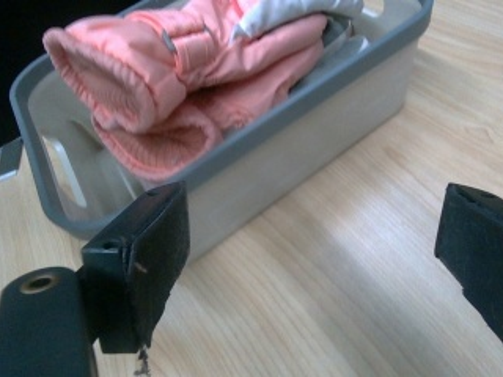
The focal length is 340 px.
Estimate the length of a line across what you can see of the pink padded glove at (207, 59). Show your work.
Actual size: about 15.4 cm
Edges: (68, 83), (316, 42)
Size in the image = sqrt((316 - 68)^2 + (83 - 42)^2) = 251 px
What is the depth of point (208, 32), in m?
0.185
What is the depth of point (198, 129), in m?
0.195
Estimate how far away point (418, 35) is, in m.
0.210
